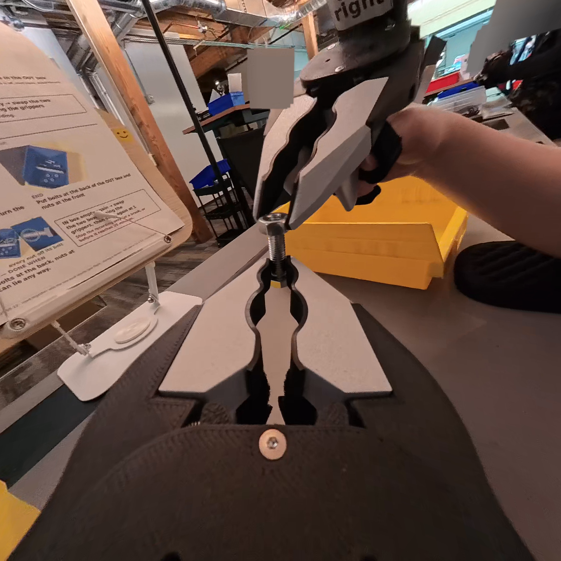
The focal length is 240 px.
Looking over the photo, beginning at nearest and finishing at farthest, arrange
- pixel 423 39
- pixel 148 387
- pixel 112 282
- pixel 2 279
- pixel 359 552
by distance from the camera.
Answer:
pixel 359 552 → pixel 148 387 → pixel 423 39 → pixel 2 279 → pixel 112 282

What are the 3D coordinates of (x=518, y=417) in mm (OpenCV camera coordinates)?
(181, 104, 179)

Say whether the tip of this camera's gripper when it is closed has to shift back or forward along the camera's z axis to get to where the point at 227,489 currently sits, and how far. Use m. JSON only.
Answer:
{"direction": "back", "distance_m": 0.109}

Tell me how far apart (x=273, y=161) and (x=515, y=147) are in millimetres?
207

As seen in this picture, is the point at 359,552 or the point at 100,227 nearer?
the point at 359,552

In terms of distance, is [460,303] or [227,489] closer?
[227,489]

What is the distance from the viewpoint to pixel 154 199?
0.38 metres

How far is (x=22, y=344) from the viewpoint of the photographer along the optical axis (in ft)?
6.49

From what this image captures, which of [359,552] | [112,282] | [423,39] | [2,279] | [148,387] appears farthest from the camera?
[112,282]

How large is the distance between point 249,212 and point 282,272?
2690 mm

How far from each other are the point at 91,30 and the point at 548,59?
337.1 cm

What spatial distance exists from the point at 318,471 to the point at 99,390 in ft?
1.31

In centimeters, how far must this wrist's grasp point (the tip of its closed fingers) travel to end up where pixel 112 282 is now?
28.1

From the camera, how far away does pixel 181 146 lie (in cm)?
482.0

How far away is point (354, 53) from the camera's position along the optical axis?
6.06 inches

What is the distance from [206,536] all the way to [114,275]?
34.3 centimetres

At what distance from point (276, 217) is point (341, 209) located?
1.457 ft

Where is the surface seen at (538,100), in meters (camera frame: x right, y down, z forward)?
(1.509, -1.053, 1.374)

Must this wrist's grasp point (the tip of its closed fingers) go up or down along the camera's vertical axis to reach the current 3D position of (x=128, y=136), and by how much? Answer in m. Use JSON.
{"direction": "up", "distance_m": 0.214}

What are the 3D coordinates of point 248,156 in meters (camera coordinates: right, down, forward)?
(-0.136, -0.534, 1.013)

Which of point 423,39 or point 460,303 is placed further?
point 460,303

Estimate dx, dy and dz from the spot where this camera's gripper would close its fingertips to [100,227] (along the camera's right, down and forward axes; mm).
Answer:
(-246, -58, 169)

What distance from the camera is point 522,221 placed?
0.692 feet

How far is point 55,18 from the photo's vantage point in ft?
9.01

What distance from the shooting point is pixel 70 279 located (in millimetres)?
287

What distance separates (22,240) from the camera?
0.27 m

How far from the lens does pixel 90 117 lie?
0.34m
